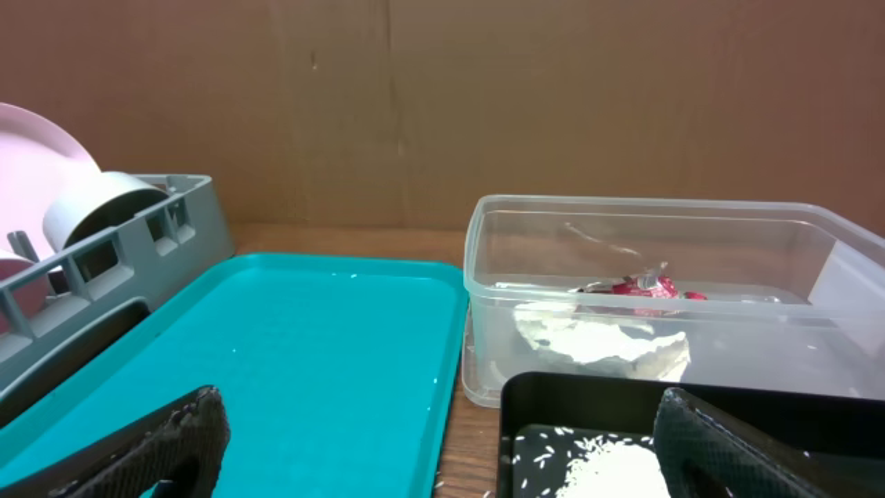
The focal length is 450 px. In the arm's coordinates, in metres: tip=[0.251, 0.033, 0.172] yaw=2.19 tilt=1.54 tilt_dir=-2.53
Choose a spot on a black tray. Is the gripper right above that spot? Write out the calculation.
Black tray: pixel (831, 426)
Where the gripper would land: below the picture
Offset right in the picture ≈ 0.244 m
Offset up in the picture ≈ 0.133 m
Picture right, in the arm's axes = (cos(yaw), sin(yaw)) = (cos(2.19), sin(2.19)) = (-0.580, 0.814)
Picture up, in the arm's axes = (-sin(yaw), cos(yaw)) = (-0.814, -0.580)
Move = offset right × picture right + offset up × picture up = 0.244 × (-0.580, 0.814) + 0.133 × (-0.814, -0.580) = (-0.250, 0.121) m
New position = tip + move = (0.251, 0.033) + (-0.250, 0.121) = (0.001, 0.154) m
Length of the move = √((-0.250)² + 0.121²) = 0.278 m
Lined up (within 0.02 m)? 0.278 ≥ 0.02, so no
